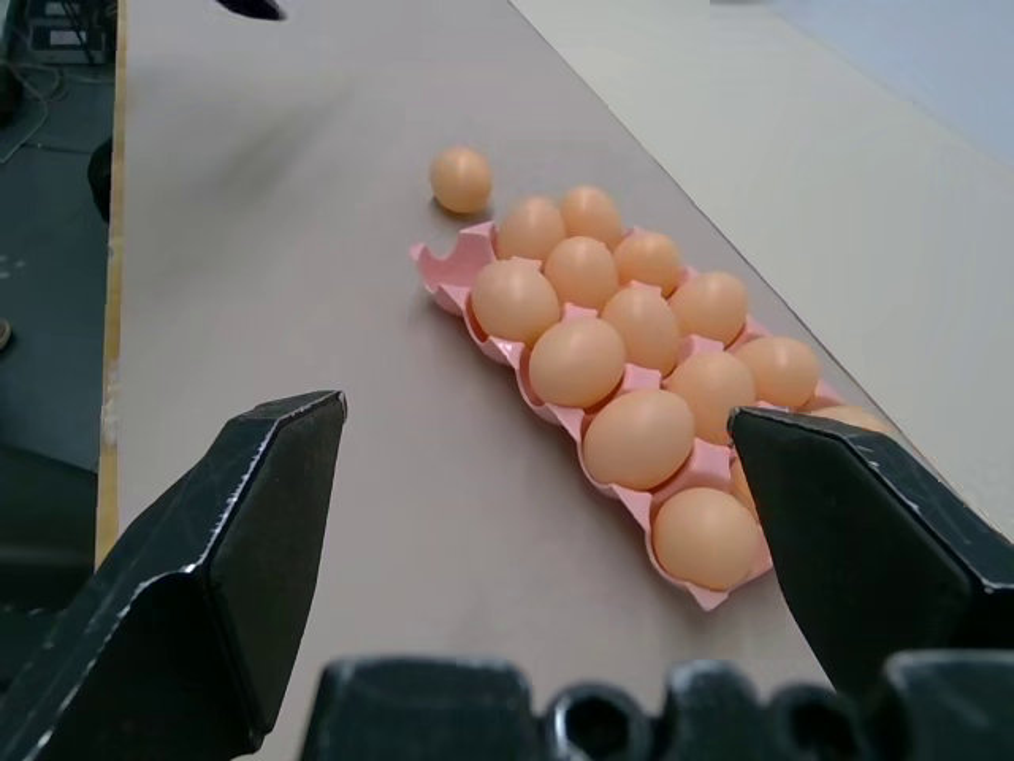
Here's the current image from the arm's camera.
Can you tell how far the egg at pixel 639,439 is from the camera? Use a full sentence.
=> From the look of it, the egg at pixel 639,439 is 249mm from the camera.
Is the egg at pixel 639,439's width under 30mm? (yes/no)
=> No.
